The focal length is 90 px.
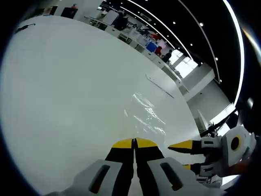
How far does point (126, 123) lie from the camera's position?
0.675 ft

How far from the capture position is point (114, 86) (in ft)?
0.85

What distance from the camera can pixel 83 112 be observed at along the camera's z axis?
150 millimetres

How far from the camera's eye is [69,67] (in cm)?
18.0

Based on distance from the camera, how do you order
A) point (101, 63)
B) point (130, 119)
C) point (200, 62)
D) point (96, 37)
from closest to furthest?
point (130, 119)
point (101, 63)
point (96, 37)
point (200, 62)

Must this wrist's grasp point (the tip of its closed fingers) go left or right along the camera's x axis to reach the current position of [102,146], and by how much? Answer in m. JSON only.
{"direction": "left", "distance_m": 0.053}

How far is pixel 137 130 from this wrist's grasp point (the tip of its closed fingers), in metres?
0.09

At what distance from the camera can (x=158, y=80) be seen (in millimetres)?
606

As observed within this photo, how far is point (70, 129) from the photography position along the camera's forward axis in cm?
11.3

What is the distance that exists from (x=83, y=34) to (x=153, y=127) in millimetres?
619

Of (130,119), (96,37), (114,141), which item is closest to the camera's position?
(114,141)

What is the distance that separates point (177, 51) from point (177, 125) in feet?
22.77

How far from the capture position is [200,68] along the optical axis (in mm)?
3351

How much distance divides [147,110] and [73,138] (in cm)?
24.1

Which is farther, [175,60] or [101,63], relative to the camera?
[175,60]

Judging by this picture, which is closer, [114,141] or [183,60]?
[114,141]

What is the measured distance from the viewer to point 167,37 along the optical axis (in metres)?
4.82

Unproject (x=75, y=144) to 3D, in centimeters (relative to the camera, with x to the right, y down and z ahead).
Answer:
(-9.5, 7.7, 10.4)

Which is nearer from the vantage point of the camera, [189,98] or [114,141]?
[114,141]

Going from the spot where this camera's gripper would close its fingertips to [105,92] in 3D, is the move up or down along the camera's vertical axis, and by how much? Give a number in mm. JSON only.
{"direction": "up", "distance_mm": 66}

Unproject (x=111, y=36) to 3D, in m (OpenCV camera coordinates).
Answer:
(-0.204, -0.597, 0.673)

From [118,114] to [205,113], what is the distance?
16.910 ft

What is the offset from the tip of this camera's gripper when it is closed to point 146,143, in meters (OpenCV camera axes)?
(0.017, 0.000, -0.038)

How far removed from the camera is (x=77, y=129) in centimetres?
12.3

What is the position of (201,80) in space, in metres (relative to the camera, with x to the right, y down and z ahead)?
(3.353, -0.854, 3.158)

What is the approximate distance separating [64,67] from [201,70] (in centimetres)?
504.5

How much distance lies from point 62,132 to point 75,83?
0.395 feet
